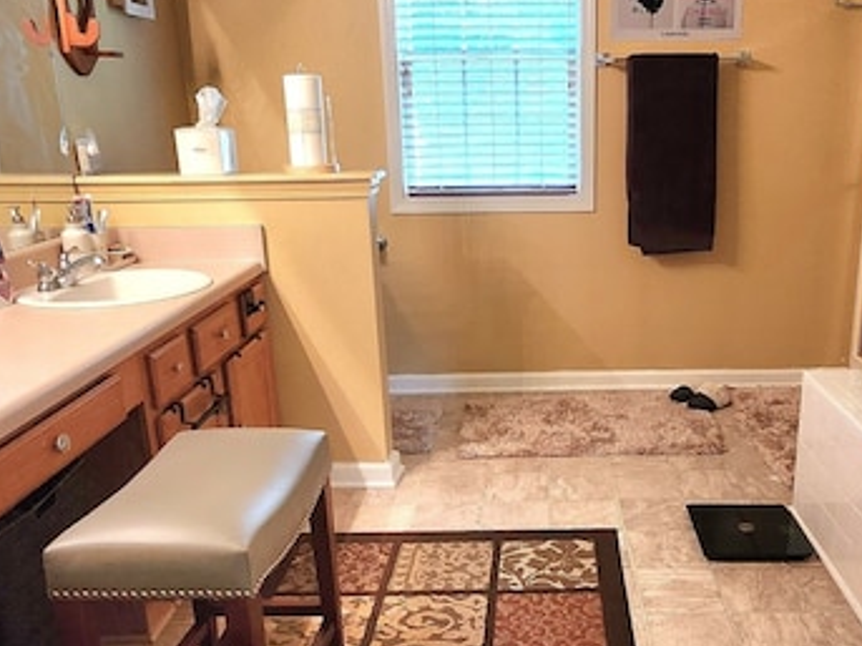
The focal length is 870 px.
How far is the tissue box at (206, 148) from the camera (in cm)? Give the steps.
Endpoints: (175, 151), (237, 152)
True span ≈ 18.8 cm
Span in the image = √((237 - 175)² + (152 - 151)²) = 62 px
Depth = focal length · true span / span in the image = 870 · 18.8 / 62 = 263.8 cm
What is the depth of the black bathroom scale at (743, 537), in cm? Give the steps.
Endpoints: (694, 533), (805, 533)
True span ≈ 32.8 cm
Span in the image = 805 - 694 = 111 px
Depth = focal length · true span / span in the image = 870 · 32.8 / 111 = 257.1 cm
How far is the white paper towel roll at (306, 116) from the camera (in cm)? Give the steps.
Endpoints: (302, 72), (311, 171)
True span ≈ 30.2 cm
Span in the image = √((311 - 302)² + (171 - 72)²) = 99 px
Depth = focal length · true span / span in the image = 870 · 30.2 / 99 = 265.4 cm
